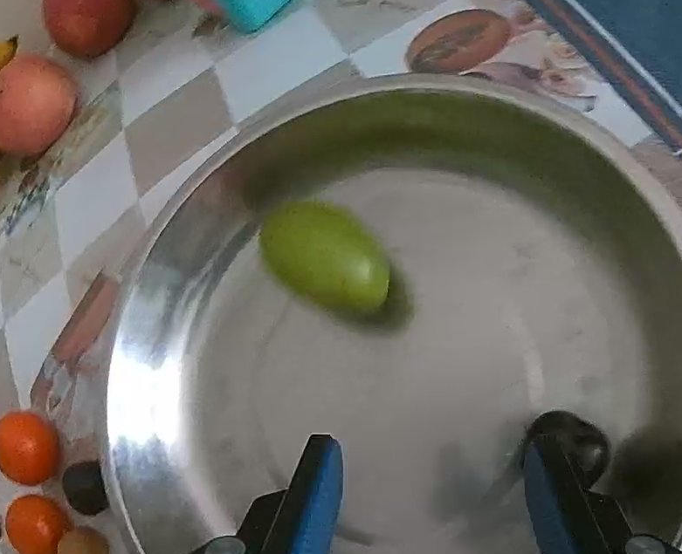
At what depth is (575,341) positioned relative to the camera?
0.571ft

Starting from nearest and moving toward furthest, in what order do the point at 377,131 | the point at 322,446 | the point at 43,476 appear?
the point at 322,446 → the point at 377,131 → the point at 43,476

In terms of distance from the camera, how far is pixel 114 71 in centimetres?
34.3

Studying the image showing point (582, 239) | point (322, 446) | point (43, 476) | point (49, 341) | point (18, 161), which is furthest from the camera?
point (18, 161)

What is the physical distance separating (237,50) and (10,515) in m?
0.284

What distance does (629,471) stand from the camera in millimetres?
149

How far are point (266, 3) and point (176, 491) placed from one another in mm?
258

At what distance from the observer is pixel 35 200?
328mm

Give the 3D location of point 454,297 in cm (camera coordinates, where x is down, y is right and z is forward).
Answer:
(0.8, 4.2, 19.8)

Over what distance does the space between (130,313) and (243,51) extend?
0.543 feet

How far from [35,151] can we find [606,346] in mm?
374

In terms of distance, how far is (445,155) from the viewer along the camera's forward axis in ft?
0.677

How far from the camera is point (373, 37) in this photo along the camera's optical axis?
257 mm

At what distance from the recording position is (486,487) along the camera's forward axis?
0.171 meters

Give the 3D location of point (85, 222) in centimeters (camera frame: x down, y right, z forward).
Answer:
(-3.4, -15.5, 29.6)

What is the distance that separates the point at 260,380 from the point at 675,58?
9.11 inches

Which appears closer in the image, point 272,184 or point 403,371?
point 403,371

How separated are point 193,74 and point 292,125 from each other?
126mm

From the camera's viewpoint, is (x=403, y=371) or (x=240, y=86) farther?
(x=240, y=86)

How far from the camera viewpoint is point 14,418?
238mm

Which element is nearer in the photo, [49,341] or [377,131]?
[377,131]

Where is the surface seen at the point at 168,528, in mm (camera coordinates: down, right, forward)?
(99, -74, 193)

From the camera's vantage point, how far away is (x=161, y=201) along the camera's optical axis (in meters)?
0.273
